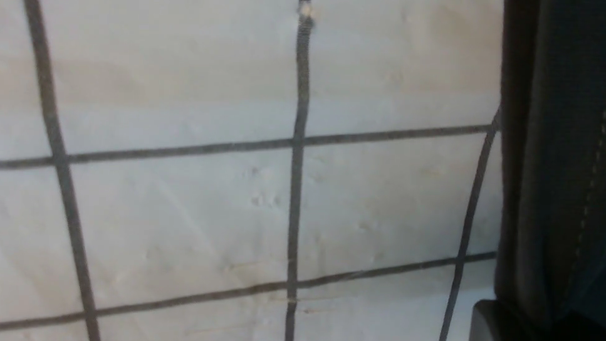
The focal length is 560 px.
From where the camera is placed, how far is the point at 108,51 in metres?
0.108

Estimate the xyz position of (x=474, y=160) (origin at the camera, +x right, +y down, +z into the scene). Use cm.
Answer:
(4.3, -0.2, 14.2)

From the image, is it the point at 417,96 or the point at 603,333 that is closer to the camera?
the point at 603,333

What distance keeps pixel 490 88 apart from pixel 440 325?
0.074 meters

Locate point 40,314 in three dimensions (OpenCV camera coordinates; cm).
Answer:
(-6.0, 3.3, 12.9)

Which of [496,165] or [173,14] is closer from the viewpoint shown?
[173,14]

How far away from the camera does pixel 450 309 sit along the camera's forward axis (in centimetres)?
16.5

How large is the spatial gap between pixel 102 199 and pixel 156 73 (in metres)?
0.030

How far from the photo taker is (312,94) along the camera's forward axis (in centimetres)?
12.2

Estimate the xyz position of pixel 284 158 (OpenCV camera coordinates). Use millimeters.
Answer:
(-4, -3, 127)

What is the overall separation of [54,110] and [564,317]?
0.105 metres

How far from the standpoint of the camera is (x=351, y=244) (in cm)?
14.3

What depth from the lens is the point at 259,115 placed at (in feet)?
0.397

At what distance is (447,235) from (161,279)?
7.5 cm

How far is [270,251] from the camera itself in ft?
0.452

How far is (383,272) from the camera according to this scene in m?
0.151

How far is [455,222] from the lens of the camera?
0.149 meters

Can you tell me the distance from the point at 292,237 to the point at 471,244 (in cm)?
5.2

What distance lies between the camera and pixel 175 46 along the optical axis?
110mm

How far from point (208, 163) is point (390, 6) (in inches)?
1.98

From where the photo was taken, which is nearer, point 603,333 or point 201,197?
point 603,333
